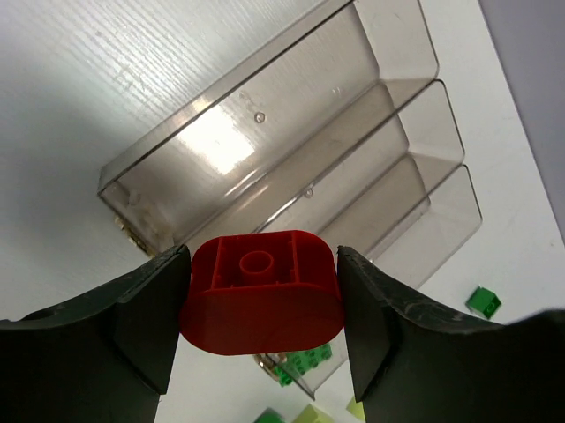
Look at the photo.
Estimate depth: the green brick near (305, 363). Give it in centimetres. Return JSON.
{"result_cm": 30.7}
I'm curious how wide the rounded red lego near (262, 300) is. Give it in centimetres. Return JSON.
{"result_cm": 5.5}
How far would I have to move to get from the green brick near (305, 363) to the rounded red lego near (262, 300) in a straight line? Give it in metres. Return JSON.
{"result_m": 0.215}
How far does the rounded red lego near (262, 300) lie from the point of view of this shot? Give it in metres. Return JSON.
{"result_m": 0.121}
